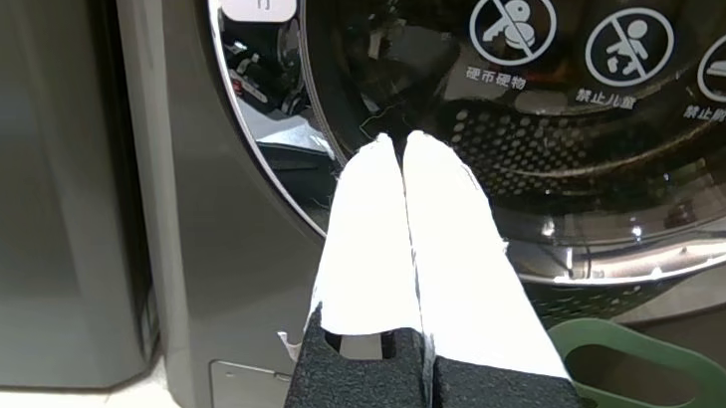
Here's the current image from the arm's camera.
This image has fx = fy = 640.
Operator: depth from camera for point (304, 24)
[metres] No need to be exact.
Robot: Approximately 0.39m.
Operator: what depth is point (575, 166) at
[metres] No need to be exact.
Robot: Approximately 0.47m.
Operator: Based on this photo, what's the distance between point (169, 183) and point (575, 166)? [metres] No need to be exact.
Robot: Approximately 0.31m.
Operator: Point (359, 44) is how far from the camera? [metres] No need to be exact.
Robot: Approximately 0.41m.
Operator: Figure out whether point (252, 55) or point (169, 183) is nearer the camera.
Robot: Point (252, 55).
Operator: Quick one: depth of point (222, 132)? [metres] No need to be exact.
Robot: Approximately 0.46m.
